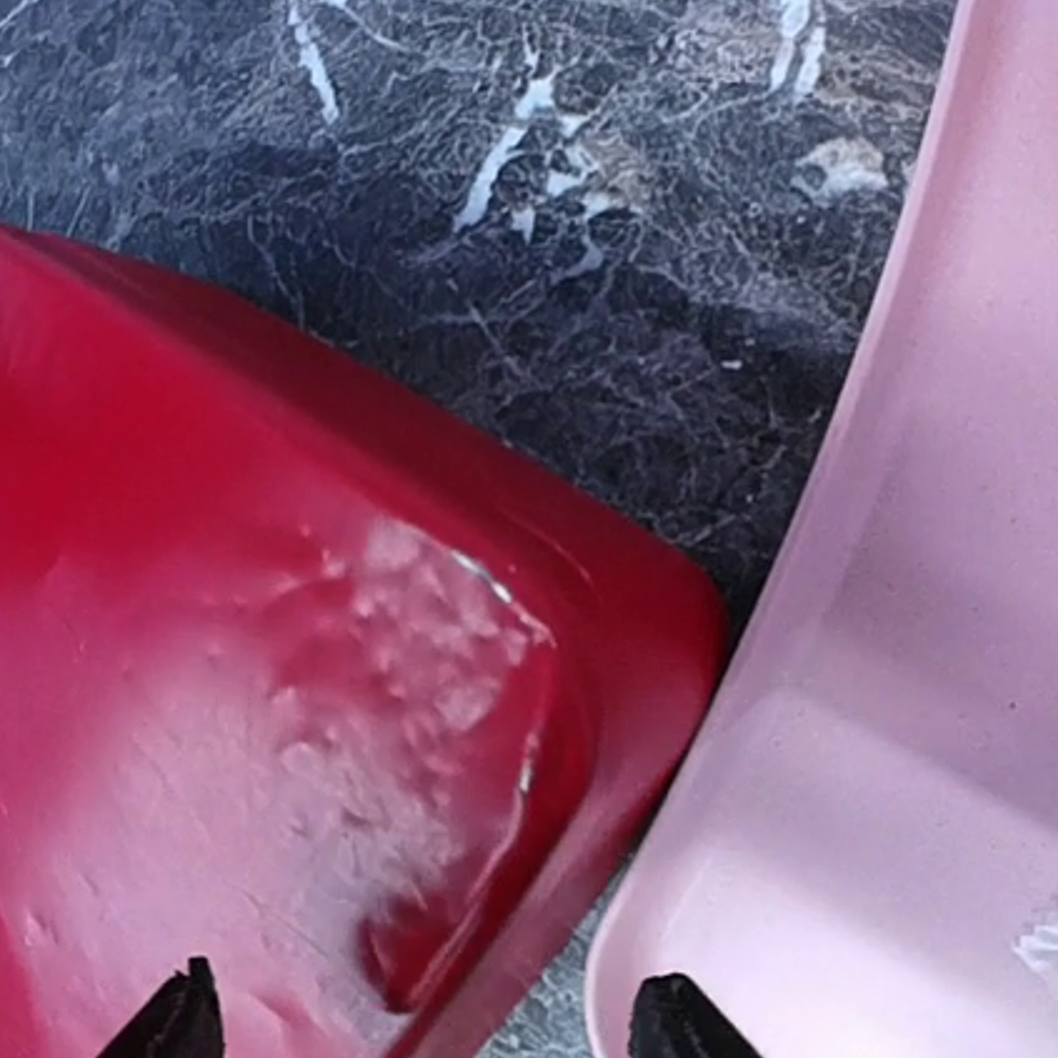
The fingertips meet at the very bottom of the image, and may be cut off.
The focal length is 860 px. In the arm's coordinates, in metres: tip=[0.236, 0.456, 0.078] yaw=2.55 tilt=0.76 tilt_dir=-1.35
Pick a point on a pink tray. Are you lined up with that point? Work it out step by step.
Pink tray: at (994, 646)
Going straight down, the gripper lands at: (427, 1019)
Error right in the image: about 0.063 m
Error up in the image: about 0.042 m
Image right, in the arm's axes = (cos(yaw), sin(yaw)) = (cos(2.55), sin(2.55)) = (-0.830, 0.558)
Image up, in the arm's axes = (-sin(yaw), cos(yaw)) = (-0.558, -0.830)
Move = error right * image right + error up * image up = 0.063 * (-0.830, 0.558) + 0.042 * (-0.558, -0.830) = (-0.076, 0.000) m
Goal = tip + move = (0.236, 0.456) + (-0.076, 0.000) = (0.160, 0.456) m
Length of the move = sqrt((-0.076)^2 + 0.000^2) = 0.076 m
Lined up (within 0.02 m)? 0.076 >= 0.02, so no
